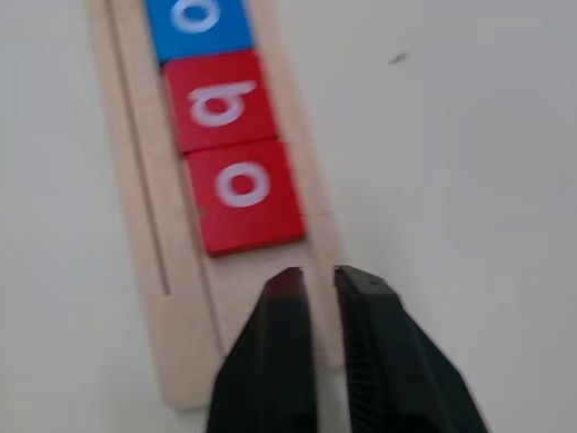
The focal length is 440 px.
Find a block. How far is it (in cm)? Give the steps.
Location: (242, 185)
Edges: (236, 145), (255, 247)
Span in pixels = √((255 − 236)² + (247 − 145)²) = 104 px
Real span ≈ 3.2 cm
Distance = focal length × real span / span in pixels = 440 × 3.2 / 104 = 13.5 cm
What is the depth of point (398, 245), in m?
0.145
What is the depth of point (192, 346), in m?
0.125
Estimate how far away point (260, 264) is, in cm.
13.4
